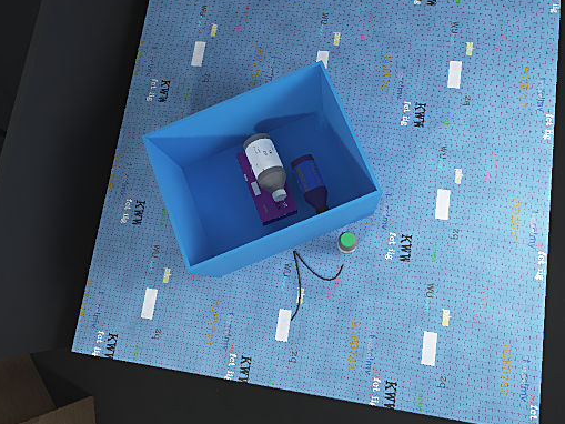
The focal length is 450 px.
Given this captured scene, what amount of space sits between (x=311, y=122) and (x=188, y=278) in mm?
487

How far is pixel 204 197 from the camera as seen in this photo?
111.1 centimetres

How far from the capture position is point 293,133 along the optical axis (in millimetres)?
1116

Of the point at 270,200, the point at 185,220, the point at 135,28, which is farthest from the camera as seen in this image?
the point at 135,28

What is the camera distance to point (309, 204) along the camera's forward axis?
3.529 ft

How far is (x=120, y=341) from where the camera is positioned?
106.9 centimetres

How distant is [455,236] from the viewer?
3.355 ft

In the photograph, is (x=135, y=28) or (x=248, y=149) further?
(x=135, y=28)

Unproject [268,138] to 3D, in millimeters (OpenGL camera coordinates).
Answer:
(-33, 169, -1022)

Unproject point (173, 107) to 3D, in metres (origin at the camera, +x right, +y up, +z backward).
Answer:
(-0.283, 0.274, -1.173)

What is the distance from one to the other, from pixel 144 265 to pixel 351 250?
505 millimetres

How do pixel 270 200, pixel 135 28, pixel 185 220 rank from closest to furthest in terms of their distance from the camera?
pixel 185 220, pixel 270 200, pixel 135 28

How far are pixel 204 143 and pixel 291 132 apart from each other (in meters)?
0.218

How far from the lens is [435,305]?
99.8cm

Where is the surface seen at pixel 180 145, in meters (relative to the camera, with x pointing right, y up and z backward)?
(-0.230, 0.149, -1.014)

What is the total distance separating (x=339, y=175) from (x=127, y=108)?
23.15 inches

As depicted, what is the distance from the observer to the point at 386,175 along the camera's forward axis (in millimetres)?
1070

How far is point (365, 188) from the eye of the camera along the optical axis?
0.964 meters

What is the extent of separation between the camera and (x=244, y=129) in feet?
3.471

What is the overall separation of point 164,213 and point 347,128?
512mm

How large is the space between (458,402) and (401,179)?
1.674ft

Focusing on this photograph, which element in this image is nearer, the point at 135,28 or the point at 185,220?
the point at 185,220

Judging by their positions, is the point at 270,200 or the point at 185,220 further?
the point at 270,200
